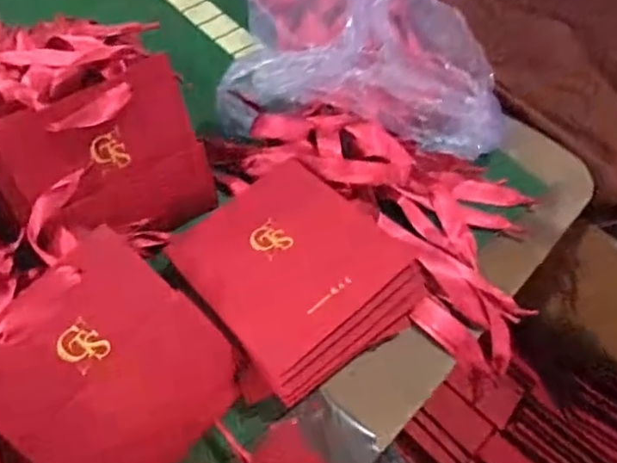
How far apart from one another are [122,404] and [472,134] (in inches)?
14.10

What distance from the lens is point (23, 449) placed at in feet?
1.051

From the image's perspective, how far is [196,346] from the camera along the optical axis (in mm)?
388

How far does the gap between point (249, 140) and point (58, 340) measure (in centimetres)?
25.5

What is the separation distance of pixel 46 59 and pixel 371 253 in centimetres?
29.7

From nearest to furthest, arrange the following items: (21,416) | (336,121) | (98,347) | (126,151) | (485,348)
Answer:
(21,416) < (98,347) < (126,151) < (485,348) < (336,121)

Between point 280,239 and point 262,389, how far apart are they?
0.114 m

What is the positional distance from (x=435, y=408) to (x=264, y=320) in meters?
0.355

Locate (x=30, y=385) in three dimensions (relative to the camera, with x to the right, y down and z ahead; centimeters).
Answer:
(-17.4, 9.7, 33.2)

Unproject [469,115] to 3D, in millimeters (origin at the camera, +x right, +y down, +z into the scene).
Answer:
(137, -99, 497)

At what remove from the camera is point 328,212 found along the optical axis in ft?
1.495

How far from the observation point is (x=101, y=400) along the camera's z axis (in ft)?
1.161

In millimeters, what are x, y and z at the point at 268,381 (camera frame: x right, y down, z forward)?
(-29, 108, 396)

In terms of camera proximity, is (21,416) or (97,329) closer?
(21,416)

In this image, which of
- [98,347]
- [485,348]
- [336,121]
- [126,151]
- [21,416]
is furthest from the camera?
[336,121]

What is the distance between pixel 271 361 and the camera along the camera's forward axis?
0.400m

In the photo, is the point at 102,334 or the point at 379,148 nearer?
the point at 102,334

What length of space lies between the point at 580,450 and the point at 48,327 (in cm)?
60.8

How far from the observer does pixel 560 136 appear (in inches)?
22.53

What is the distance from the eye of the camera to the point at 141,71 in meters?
0.407

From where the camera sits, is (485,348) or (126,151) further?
(485,348)

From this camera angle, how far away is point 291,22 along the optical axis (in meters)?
0.613

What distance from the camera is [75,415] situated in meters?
0.343
